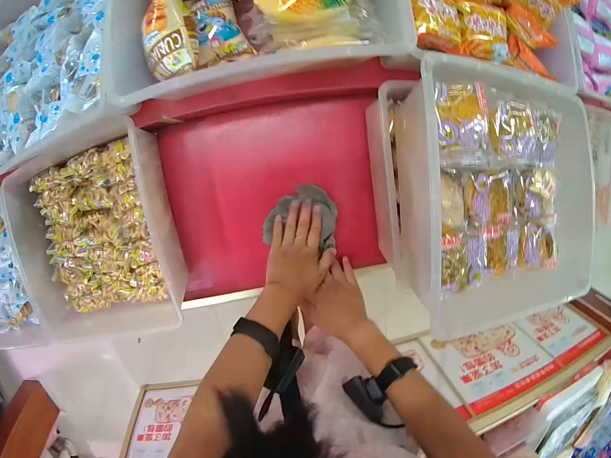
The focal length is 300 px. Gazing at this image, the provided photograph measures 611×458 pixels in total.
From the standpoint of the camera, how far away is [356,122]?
0.469m

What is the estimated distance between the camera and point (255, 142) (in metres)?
0.470

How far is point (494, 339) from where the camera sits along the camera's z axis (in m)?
1.201

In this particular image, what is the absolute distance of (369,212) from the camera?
0.508 m

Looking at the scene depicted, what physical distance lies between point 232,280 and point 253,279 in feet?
0.129

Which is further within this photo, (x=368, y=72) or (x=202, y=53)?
(x=368, y=72)

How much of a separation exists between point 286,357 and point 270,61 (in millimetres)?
355

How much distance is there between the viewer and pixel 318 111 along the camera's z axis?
0.460 m

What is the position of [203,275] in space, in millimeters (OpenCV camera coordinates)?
(-188, 81, 524)

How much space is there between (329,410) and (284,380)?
0.244 ft

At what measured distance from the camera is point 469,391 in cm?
96.9

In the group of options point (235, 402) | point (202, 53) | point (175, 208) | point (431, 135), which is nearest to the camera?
point (235, 402)

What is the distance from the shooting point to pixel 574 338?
3.222 ft

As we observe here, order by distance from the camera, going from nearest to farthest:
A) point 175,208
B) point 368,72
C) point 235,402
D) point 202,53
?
1. point 235,402
2. point 202,53
3. point 368,72
4. point 175,208

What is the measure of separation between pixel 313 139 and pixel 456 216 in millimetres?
256

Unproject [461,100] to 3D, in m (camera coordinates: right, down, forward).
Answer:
(0.166, -0.147, 0.277)

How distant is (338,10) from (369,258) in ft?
1.338

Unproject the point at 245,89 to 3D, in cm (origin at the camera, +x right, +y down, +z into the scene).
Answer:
(-8.6, -18.9, 37.2)

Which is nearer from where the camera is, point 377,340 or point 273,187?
point 377,340

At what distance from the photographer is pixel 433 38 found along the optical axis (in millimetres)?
271

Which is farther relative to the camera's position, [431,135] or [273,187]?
[273,187]

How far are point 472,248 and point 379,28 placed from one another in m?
0.281

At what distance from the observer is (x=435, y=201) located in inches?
10.36
